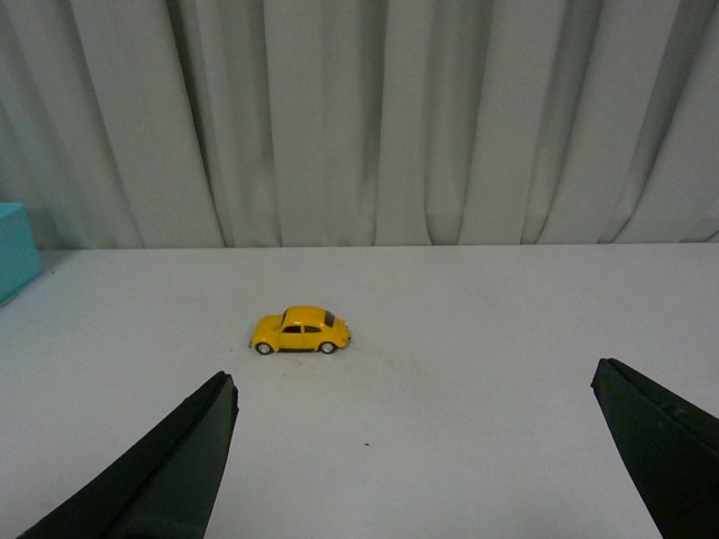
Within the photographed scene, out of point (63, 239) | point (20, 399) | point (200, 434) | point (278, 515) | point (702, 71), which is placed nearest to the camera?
point (200, 434)

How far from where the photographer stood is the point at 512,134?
57.8 centimetres

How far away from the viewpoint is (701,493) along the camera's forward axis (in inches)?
2.80

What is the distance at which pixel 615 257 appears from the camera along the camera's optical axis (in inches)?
26.75

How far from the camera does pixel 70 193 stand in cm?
62.6

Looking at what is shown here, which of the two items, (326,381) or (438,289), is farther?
(438,289)

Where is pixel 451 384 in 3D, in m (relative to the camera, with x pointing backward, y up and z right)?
(-0.452, -0.111, 0.092)

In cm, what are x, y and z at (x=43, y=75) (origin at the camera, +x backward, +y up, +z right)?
(-53.8, 24.2, -38.4)

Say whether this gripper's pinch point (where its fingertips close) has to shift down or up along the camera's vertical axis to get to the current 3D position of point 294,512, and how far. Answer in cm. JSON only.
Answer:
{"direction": "down", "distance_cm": 15.8}

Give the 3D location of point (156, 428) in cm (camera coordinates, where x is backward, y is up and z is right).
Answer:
(-8.1, -2.8, -3.7)

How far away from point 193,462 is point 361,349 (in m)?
0.42

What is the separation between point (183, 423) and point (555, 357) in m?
0.48

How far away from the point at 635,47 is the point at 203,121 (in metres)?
0.54

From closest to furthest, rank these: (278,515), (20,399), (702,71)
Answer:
(278,515), (20,399), (702,71)

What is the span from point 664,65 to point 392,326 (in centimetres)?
46.7

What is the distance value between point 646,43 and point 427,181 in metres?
0.30

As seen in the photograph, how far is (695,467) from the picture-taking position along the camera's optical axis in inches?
2.81

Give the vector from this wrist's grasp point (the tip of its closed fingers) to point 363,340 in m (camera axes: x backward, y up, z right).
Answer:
(-0.413, -0.053, -0.004)

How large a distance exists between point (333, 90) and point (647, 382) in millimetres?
547

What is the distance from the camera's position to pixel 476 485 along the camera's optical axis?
0.36 m

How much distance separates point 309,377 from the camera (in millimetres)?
462

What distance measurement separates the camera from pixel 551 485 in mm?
354

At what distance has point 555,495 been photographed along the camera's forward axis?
1.136ft

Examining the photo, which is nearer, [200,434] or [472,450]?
[200,434]

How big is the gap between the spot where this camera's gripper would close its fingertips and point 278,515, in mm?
293

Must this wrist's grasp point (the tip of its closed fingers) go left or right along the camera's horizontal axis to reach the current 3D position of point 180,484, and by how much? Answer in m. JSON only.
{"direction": "left", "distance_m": 0.039}

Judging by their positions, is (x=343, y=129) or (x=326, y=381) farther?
(x=343, y=129)
